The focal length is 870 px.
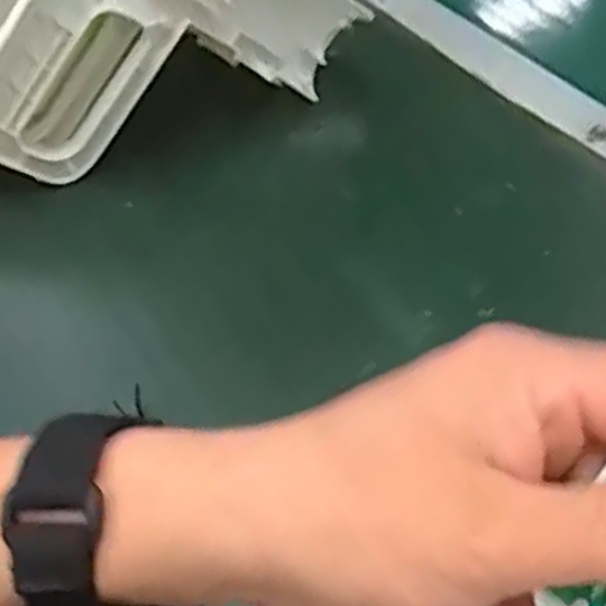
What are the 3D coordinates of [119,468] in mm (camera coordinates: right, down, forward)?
(-44, 40, 202)

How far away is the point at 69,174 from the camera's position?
0.522m

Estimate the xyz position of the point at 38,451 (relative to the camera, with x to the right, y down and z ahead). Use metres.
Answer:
(-0.065, 0.037, 0.208)

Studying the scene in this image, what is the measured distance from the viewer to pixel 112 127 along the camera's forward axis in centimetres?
52.1

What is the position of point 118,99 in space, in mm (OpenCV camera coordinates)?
(-111, -120, 518)

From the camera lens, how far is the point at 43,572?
0.655 feet

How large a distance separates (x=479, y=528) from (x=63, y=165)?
409 mm

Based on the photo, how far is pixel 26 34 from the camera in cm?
46.8

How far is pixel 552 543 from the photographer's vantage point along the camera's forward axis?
16.9 cm

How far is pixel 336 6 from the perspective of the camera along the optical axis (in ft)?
1.823

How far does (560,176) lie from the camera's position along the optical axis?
0.509 meters

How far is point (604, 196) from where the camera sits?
1.615 feet

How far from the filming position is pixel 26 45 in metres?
0.471

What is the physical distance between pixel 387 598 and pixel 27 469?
9.2 cm
